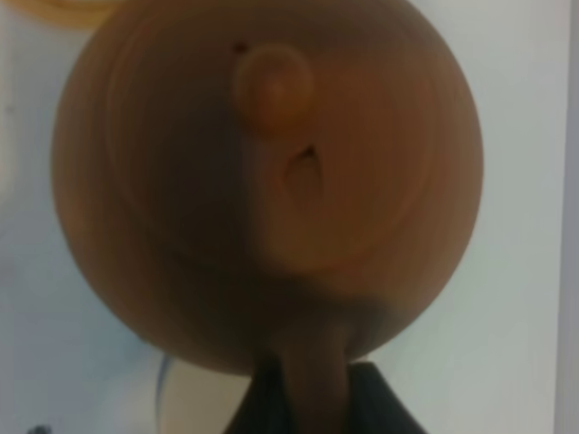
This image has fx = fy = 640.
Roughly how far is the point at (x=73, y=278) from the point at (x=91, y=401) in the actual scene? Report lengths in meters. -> Around 0.044 m.
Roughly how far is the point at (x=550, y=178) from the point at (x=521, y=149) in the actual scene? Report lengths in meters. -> Around 0.039 m.
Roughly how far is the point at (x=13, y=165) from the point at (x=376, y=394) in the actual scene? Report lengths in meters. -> Around 0.131 m.
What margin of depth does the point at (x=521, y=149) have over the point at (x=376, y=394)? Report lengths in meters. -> Around 0.264 m.
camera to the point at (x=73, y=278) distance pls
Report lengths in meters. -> Around 0.202 m.
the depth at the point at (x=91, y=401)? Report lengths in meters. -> Around 0.213 m.
